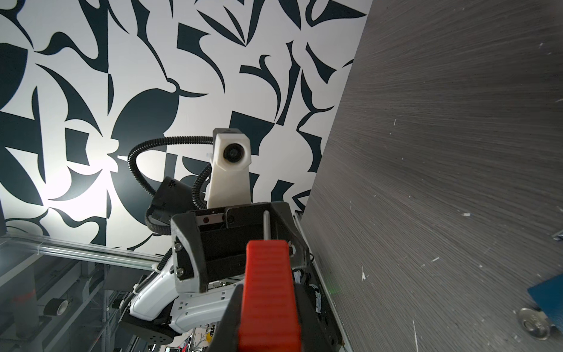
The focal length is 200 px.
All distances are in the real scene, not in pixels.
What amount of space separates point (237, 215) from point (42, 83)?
2.307ft

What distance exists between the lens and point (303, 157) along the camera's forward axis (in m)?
0.680

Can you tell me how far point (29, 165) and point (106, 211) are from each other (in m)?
0.234

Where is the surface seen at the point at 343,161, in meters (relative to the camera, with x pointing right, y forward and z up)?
(0.144, 0.485, 0.031)

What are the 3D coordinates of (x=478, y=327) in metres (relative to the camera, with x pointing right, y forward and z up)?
(0.178, 0.193, -0.129)

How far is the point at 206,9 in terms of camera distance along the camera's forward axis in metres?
0.510

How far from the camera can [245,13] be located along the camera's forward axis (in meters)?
0.529

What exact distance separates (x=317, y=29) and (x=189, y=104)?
1.341ft

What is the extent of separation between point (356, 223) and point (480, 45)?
10.93 inches

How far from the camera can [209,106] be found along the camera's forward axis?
0.581 metres

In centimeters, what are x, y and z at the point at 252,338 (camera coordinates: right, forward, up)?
(-0.9, 6.1, -4.7)

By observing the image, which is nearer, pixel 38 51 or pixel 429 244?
pixel 429 244

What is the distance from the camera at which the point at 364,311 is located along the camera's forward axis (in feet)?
1.061

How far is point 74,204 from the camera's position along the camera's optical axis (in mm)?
600

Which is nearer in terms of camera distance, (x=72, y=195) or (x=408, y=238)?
(x=408, y=238)

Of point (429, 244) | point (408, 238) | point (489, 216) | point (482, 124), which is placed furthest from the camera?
point (408, 238)

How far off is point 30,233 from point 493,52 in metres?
1.163

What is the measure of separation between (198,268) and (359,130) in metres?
0.408

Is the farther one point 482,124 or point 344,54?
point 344,54

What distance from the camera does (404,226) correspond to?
0.290m

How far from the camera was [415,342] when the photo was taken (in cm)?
24.1

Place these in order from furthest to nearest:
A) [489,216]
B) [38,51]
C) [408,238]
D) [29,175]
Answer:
[29,175] → [38,51] → [408,238] → [489,216]

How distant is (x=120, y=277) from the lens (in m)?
0.739
